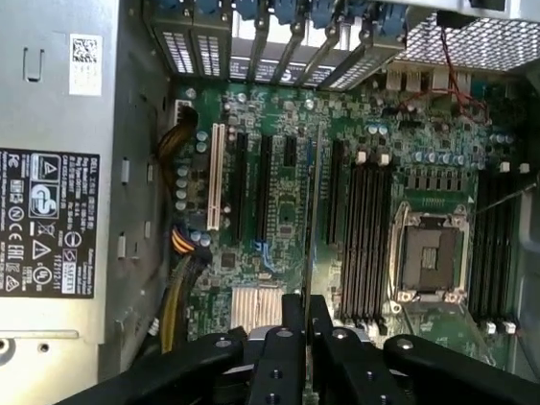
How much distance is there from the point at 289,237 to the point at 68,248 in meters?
0.195

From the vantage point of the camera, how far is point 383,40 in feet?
0.719

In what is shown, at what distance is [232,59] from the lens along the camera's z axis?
262mm

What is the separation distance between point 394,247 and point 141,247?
22.1cm

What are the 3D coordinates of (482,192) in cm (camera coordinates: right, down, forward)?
(20.0, -0.9, 35.0)

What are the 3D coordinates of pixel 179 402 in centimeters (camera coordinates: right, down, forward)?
(-2.2, 4.8, 9.1)

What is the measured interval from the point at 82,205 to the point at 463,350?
1.175 feet

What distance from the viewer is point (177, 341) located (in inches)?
9.74

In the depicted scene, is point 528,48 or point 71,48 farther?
point 528,48

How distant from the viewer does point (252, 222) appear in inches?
12.83

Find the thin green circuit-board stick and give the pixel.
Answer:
[311, 215]

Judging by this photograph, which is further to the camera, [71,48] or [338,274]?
[338,274]

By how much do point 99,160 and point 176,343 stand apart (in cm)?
13.7

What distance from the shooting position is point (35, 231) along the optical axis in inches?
6.47

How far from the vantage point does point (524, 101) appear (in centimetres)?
35.4

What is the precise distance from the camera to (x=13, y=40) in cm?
15.9

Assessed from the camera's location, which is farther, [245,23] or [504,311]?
[504,311]

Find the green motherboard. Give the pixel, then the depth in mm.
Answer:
(284, 170), 327 mm

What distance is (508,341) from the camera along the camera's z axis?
14.26 inches
